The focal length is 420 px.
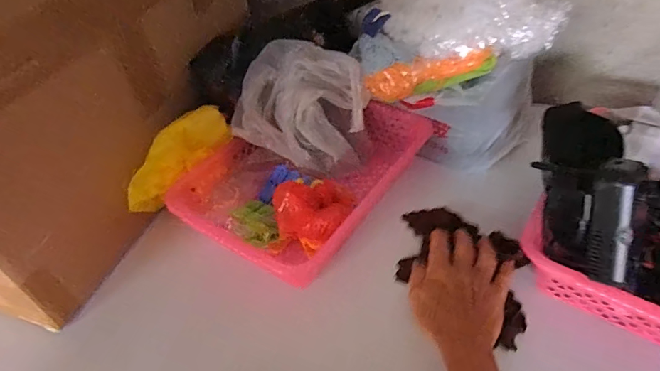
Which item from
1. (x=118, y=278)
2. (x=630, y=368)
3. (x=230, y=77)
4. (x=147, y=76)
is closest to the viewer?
(x=630, y=368)

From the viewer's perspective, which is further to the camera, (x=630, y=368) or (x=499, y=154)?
(x=499, y=154)

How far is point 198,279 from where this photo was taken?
0.53 m

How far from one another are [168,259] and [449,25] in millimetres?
431

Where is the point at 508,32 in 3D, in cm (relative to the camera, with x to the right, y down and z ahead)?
(19.0, -16.3, 44.6)

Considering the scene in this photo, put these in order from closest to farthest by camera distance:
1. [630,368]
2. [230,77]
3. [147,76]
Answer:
[630,368]
[147,76]
[230,77]

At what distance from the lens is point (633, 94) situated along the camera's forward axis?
67.0 cm

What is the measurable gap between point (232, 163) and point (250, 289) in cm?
16.7

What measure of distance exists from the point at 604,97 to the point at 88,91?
0.75 m

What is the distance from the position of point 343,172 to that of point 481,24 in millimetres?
235

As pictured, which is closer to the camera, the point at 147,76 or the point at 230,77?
the point at 147,76

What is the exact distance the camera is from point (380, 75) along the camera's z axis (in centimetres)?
48.0

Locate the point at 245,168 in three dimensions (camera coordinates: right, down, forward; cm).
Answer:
(-11.4, -2.2, 56.3)

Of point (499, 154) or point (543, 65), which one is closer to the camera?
point (499, 154)

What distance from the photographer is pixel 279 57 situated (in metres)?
0.55

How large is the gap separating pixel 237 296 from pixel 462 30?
0.42 m

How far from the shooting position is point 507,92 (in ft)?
1.76

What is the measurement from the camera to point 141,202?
500 mm

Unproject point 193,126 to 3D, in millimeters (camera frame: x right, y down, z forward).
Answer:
(-171, -74, 523)

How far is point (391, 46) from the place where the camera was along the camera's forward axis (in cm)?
48.8

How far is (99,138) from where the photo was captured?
1.717 ft

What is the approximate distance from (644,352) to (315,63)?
1.539 feet

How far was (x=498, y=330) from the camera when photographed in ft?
1.35
